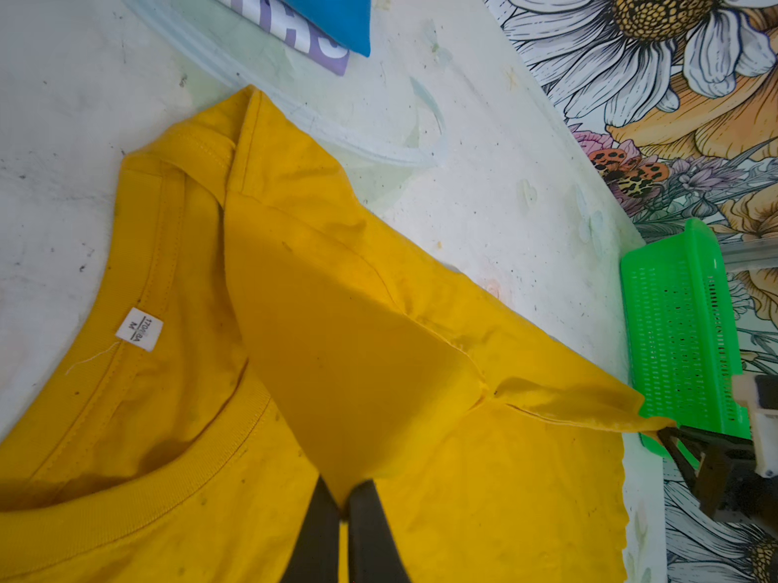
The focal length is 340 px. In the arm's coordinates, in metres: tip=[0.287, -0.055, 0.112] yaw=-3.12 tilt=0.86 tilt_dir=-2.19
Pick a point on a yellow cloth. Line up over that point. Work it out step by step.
Yellow cloth: pixel (144, 488)
Spot straight below the gripper: (234, 424)
Offset right in the image ≈ -0.038 m
Offset up in the image ≈ -0.020 m
Image right, in the arm's axes = (cos(yaw), sin(yaw)) = (cos(-3.12), sin(-3.12)) = (-1.000, -0.022)
Image up, in the arm's axes = (-sin(yaw), cos(yaw)) = (0.022, -1.000)
Move = offset right × image right + offset up × image up = -0.038 × (-1.000, -0.022) + (-0.020) × (0.022, -1.000) = (0.038, 0.021) m
New position = tip + move = (0.287, -0.055) + (0.038, 0.021) = (0.325, -0.034) m
Distance to move = √(0.038² + 0.021²) = 0.043 m
Lined up before the move (within 0.02 m)? 0.043 ≥ 0.02, so no
